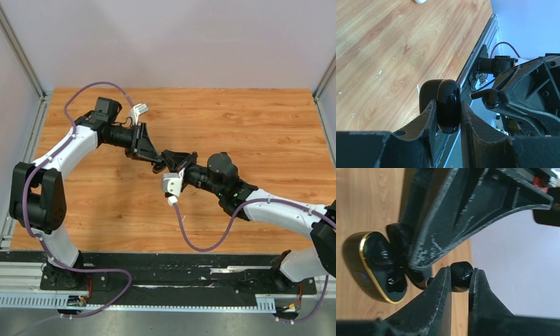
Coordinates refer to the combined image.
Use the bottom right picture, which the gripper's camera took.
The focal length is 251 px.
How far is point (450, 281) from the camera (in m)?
0.122
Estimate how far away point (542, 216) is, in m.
0.250
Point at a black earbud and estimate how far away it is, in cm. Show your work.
Location: (461, 273)
Endpoints: (451, 277), (471, 276)
Size in the image = √((471 − 451)² + (277 − 276)²) = 20 px
True size ≈ 1.1 cm
Distance = focal length × true size / size in the image = 251 × 1.1 / 20 = 13.8 cm
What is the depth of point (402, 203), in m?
0.180
